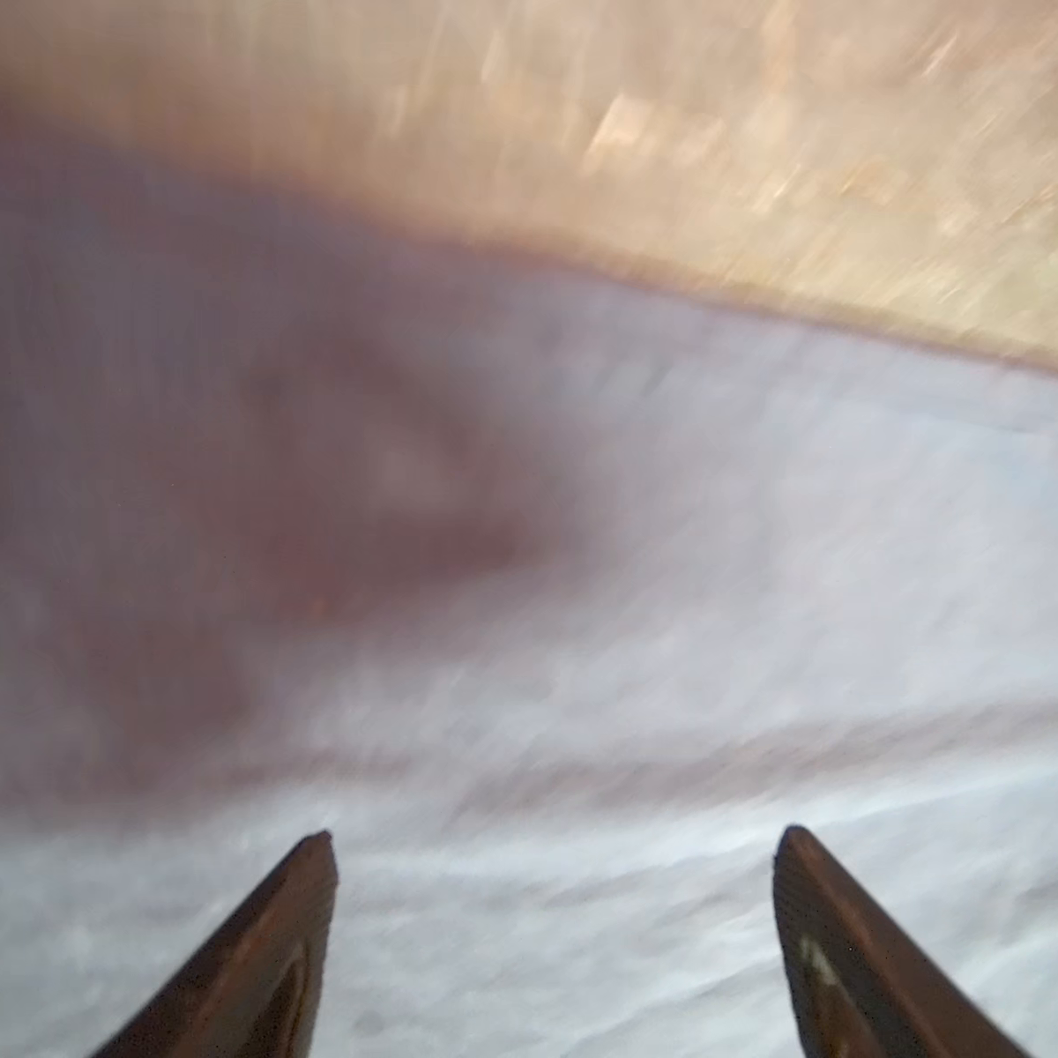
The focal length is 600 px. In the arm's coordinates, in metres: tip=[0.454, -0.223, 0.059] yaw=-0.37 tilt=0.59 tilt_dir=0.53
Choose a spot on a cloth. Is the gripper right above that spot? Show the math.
Cloth: at (240, 523)
Spot straight below the gripper: (469, 759)
Error right in the image ≈ -0.047 m
Error up in the image ≈ 0.052 m
Image right, in the arm's axes = (cos(yaw), sin(yaw)) = (cos(-0.37), sin(-0.37)) = (0.932, -0.362)
Image up, in the arm's axes = (-sin(yaw), cos(yaw)) = (0.362, 0.932)
Move = error right * image right + error up * image up = -0.047 * (0.932, -0.362) + 0.052 * (0.362, 0.932) = (-0.025, 0.065) m
New position = tip + move = (0.454, -0.223) + (-0.025, 0.065) = (0.429, -0.158) m
Distance to move = sqrt((-0.025)^2 + 0.065^2) = 0.070 m
Lined up (within 0.02 m)? 0.070 >= 0.02, so no
